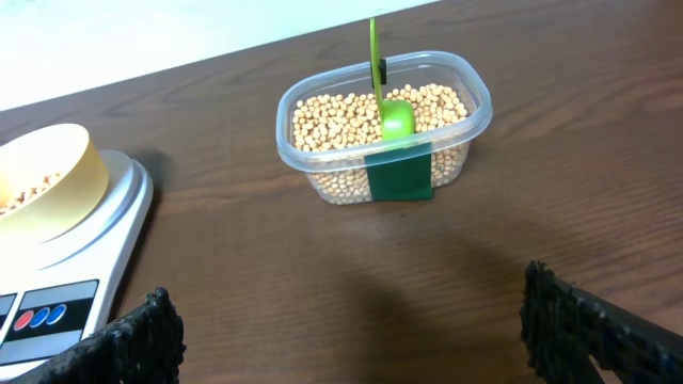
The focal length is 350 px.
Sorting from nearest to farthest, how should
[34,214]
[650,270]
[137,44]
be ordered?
[650,270], [34,214], [137,44]

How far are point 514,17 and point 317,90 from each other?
1.078 ft

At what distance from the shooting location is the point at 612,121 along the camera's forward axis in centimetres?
30.1

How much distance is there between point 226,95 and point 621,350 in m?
0.49

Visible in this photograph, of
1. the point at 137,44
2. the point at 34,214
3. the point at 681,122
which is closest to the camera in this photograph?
the point at 34,214

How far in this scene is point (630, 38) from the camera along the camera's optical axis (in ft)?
1.24

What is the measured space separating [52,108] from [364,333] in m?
0.65

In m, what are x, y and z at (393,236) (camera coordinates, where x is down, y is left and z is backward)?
(0.036, -0.043, -0.269)

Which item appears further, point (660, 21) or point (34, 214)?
point (660, 21)

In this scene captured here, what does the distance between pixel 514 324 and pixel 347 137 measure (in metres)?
0.17

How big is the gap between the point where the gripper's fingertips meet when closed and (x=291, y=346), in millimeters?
152

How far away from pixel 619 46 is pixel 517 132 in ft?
0.60

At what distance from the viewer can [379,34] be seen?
507mm

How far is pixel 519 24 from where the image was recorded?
44.7 centimetres

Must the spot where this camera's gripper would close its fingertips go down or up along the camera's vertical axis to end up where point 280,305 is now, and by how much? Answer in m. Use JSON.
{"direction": "down", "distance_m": 0.048}

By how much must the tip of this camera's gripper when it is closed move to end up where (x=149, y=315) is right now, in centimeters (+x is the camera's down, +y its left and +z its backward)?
(-0.4, 4.6, 1.1)

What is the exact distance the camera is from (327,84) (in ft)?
1.02

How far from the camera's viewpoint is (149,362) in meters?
0.08

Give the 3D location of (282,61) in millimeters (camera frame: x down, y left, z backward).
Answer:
(-192, 83, -513)

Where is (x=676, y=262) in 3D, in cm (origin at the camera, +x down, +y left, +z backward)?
(4.5, -20.9, -21.2)

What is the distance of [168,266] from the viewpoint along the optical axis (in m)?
0.29

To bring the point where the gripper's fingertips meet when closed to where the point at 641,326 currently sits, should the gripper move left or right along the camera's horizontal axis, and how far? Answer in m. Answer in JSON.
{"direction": "right", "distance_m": 0.056}

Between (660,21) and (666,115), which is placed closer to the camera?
(666,115)

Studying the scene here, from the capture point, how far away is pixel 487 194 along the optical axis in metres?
0.28

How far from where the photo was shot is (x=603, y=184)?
261 millimetres

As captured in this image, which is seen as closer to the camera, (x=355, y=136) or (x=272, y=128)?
(x=355, y=136)

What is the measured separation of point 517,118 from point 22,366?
44.3 cm
